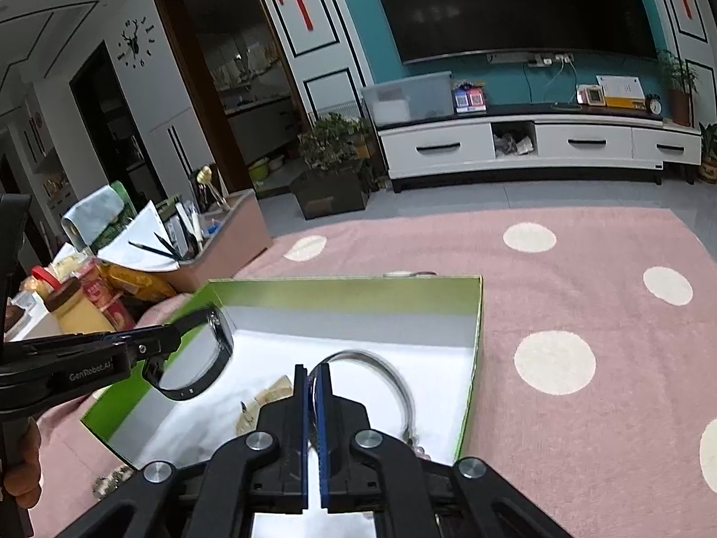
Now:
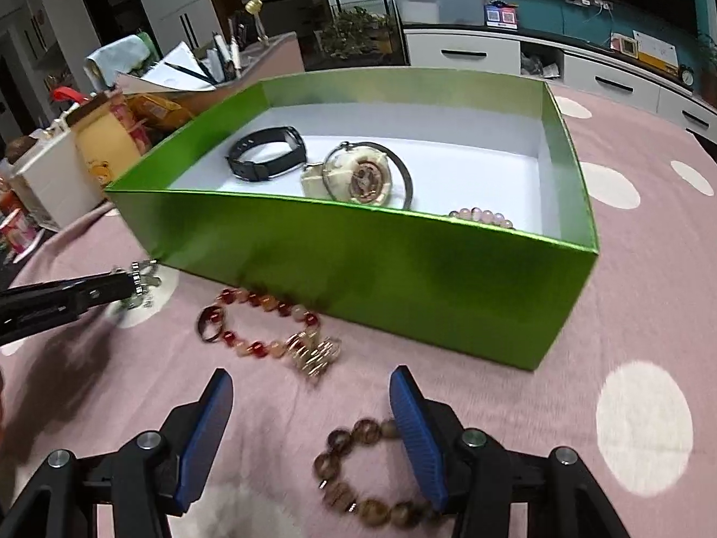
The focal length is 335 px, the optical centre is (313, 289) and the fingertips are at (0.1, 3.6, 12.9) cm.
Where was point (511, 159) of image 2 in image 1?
[451, 356]
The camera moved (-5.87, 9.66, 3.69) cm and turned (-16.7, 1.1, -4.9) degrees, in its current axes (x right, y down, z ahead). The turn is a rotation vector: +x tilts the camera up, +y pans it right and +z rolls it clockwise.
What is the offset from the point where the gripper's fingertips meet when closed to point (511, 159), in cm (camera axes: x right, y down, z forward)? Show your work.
In image 1: (451, 356)
Lens distortion: too large to triangulate
Depth by eye ~ 22.7 cm
Right of the camera ~ 16.4 cm
Down from the camera ~ -10.7 cm
From the fingertips = (right, down, depth) - fingertips = (16.4, -10.7, 22.7) - (0.1, 3.6, 12.9) = (16.3, -14.3, 9.8) cm
Would the fingertips close on that exact spot? no
